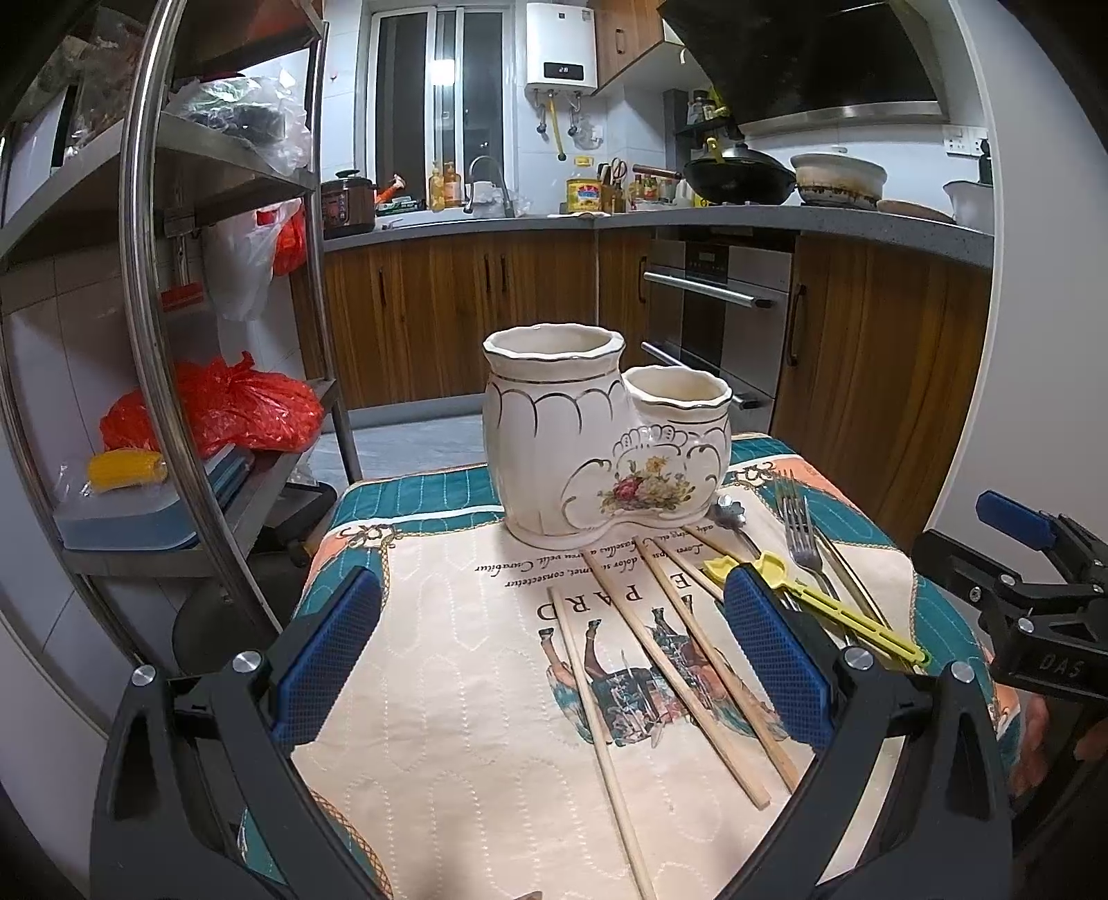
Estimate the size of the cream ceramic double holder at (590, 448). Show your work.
Real size ~ 13.2 cm
Edges: (607, 330), (607, 529)
Size in the image = 529 - 330 = 199 px
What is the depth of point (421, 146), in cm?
171.2
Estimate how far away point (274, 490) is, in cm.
46.9
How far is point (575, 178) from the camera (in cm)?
166.4
